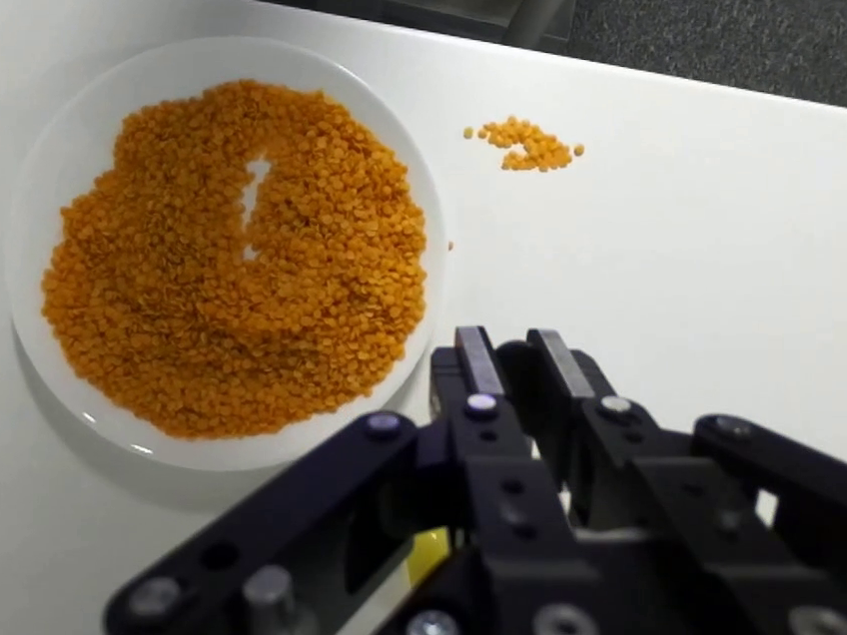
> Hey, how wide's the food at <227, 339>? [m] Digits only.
0.150
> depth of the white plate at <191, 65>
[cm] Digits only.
31.1
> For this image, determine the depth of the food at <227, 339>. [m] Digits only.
0.296
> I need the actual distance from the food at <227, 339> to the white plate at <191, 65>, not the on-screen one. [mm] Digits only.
120
